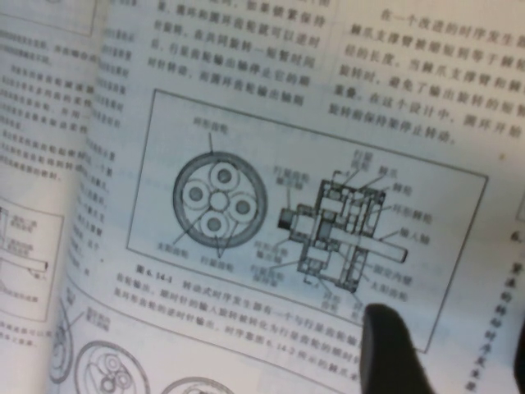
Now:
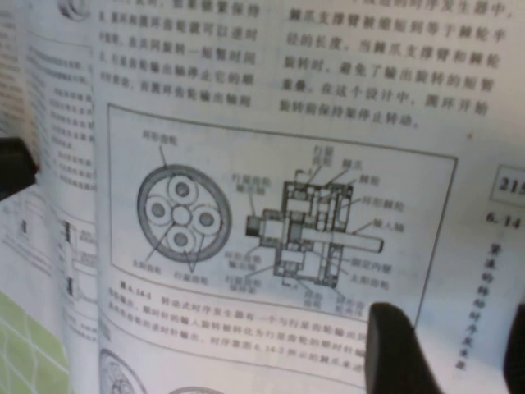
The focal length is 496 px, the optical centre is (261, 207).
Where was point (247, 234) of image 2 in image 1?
[279, 226]
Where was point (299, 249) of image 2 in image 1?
[326, 248]
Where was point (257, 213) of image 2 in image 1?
[291, 207]
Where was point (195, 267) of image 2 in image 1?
[223, 253]
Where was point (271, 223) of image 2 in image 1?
[304, 218]
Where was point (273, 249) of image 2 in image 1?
[301, 245]
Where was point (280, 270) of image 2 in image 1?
[304, 267]
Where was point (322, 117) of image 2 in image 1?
[367, 124]
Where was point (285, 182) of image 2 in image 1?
[323, 181]
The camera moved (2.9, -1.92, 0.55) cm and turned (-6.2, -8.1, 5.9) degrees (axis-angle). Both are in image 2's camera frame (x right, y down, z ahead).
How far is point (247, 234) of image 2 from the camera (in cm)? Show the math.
In image 1: (279, 226)
Lens distortion: small
Corrected for the turn = (279, 226) rotated by (6.2, 8.1, -5.9) degrees = (349, 166)
Disparity in x = 349 − 247 = 102 px
Pixels from centre = 349 − 261 = 88 px
Depth = (focal length × move right − pixels from centre × move ahead) ÷ disparity = (496 × 2.9 − 88 × 0.55) ÷ 102 = (1438.4 − 48.4) ÷ 102 = 1390 ÷ 102 = 13.6 cm
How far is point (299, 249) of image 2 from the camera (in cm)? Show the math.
In image 1: (326, 248)
Lens distortion: small
Corrected for the turn = (326, 248) rotated by (6.2, 8.1, -5.9) degrees = (400, 184)
Disparity in x = 400 − 299 = 101 px
Pixels from centre = 400 − 261 = 139 px
Depth = (focal length × move right − pixels from centre × move ahead) ÷ disparity = (496 × 2.9 − 139 × 0.55) ÷ 101 = (1438.4 − 76.45) ÷ 101 = 1361.95 ÷ 101 = 13.5 cm
